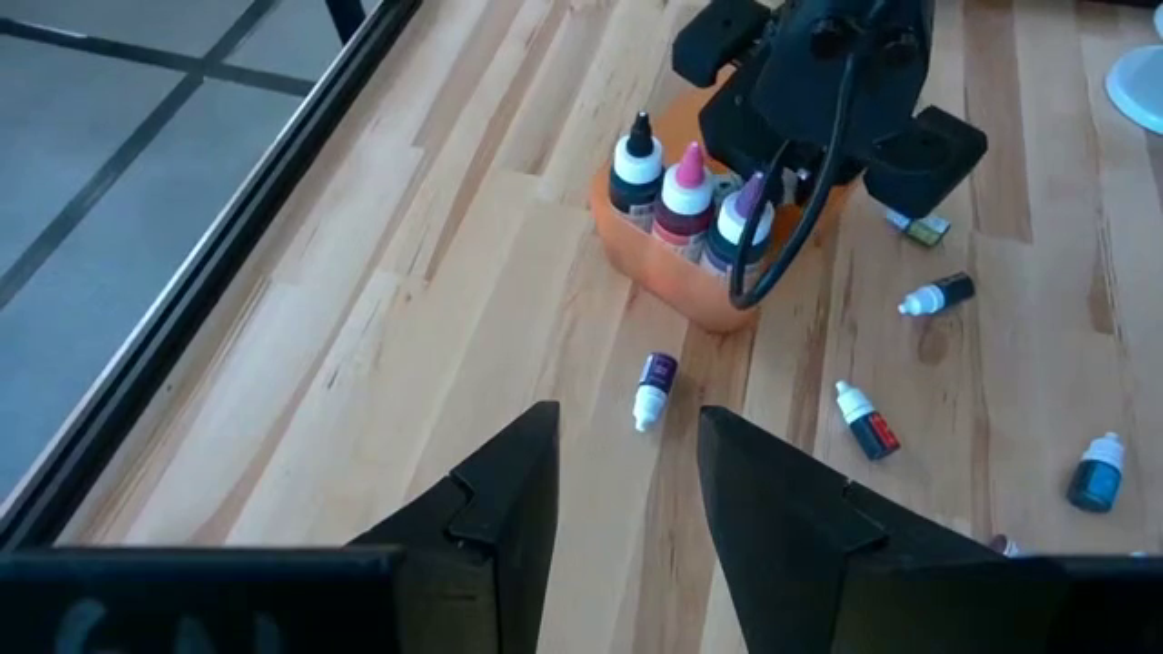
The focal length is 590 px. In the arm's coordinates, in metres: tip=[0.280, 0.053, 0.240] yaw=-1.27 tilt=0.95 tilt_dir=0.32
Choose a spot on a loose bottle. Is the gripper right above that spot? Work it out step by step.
Loose bottle: at (649, 389)
Where the gripper would land: (621, 628)
Gap right in the picture ≈ 0.022 m
Gap up in the picture ≈ 0.124 m
Picture right, in the arm's axes = (cos(yaw), sin(yaw)) = (cos(-1.27), sin(-1.27)) = (0.296, -0.955)
Picture up, in the arm's axes = (-sin(yaw), cos(yaw)) = (0.955, 0.296)
Move = gap right × picture right + gap up × picture up = 0.022 × (0.296, -0.955) + 0.124 × (0.955, 0.296) = (0.125, 0.016) m
Goal = tip + move = (0.280, 0.053) + (0.125, 0.016) = (0.405, 0.069) m
Distance to move = √(0.125² + 0.016²) = 0.126 m
Lined up (within 0.02 m)? 0.126 ≥ 0.02, so no
